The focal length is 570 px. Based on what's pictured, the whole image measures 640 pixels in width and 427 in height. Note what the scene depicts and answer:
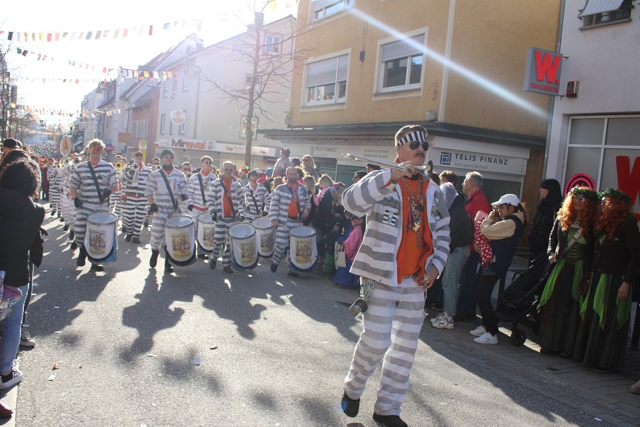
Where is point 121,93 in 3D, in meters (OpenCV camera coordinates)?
(-22.57, -13.56, 64.59)

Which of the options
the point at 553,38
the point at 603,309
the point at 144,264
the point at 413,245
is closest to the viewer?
the point at 413,245

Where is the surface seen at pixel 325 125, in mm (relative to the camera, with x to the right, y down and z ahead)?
(192, -3053, 19850)

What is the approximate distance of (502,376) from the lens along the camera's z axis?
577 cm

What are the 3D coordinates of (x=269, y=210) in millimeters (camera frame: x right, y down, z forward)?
(-931, -49, 10599)

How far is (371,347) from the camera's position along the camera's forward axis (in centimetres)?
411

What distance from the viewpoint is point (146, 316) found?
266 inches

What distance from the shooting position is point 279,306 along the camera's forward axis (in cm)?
796

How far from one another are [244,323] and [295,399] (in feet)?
7.86

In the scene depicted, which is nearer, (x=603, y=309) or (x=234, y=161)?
(x=603, y=309)

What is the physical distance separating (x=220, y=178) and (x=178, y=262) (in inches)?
68.8

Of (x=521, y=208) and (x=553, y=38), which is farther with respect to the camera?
(x=553, y=38)

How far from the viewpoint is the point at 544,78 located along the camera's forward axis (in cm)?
1213

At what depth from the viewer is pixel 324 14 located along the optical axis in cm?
2061

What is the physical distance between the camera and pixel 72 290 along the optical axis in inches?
309

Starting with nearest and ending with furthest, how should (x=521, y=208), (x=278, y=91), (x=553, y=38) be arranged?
(x=521, y=208)
(x=553, y=38)
(x=278, y=91)

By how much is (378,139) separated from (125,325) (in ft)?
38.3

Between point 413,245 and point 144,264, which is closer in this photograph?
point 413,245

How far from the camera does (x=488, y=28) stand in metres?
15.8

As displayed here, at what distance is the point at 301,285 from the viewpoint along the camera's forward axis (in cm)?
989

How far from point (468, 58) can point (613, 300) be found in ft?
35.5

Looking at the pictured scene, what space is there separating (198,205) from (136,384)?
676 cm

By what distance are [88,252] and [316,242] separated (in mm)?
4087
